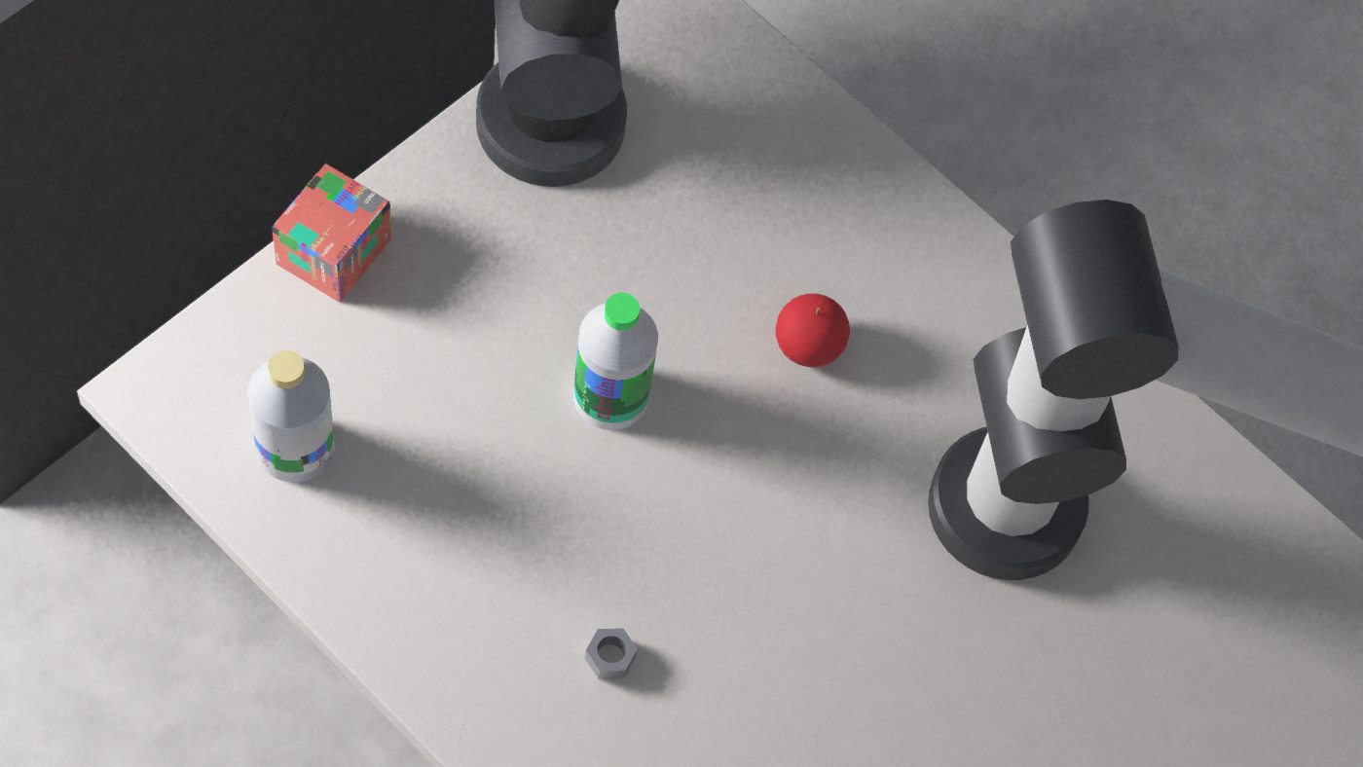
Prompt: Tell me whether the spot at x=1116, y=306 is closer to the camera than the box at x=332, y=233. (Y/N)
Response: Y

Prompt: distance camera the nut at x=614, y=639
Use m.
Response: Close to 2.28 metres.

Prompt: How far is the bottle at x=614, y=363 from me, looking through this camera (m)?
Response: Somewhere near 2.27 metres.

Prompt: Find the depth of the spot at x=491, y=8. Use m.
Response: I'd estimate 3.06 metres.

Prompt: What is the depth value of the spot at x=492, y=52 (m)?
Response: Looks like 3.15 metres.

